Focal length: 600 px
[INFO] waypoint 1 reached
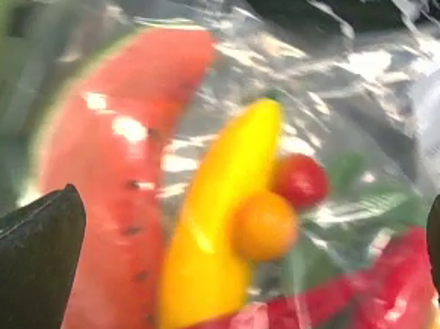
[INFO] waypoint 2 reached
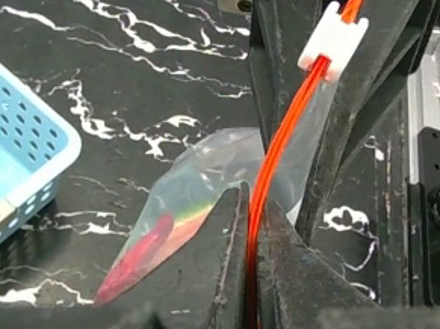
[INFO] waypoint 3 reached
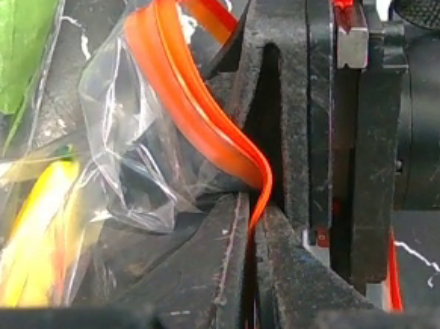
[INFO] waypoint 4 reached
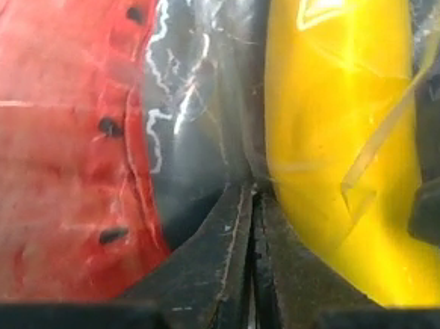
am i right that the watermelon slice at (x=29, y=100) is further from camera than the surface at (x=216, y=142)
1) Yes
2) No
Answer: 2) No
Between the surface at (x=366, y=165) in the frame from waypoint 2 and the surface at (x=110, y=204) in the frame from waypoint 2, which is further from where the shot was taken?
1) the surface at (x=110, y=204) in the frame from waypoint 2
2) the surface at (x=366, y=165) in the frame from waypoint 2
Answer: 2) the surface at (x=366, y=165) in the frame from waypoint 2
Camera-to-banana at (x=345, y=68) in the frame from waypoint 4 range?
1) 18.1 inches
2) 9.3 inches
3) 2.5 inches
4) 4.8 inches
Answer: 4) 4.8 inches
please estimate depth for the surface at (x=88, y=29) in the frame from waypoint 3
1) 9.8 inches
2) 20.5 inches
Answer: 1) 9.8 inches
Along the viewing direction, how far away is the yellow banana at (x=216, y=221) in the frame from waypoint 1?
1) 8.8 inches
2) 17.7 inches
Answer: 1) 8.8 inches
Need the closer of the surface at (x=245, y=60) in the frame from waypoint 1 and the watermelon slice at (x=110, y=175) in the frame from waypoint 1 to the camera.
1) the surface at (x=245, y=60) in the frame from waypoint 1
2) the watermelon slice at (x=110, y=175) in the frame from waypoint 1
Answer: 2) the watermelon slice at (x=110, y=175) in the frame from waypoint 1
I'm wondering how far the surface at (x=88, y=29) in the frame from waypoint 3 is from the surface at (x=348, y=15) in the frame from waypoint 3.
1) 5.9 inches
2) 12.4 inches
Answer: 1) 5.9 inches
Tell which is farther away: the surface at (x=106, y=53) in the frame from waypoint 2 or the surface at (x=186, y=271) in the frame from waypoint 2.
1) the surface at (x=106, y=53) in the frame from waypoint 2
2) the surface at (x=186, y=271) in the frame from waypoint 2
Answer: 1) the surface at (x=106, y=53) in the frame from waypoint 2
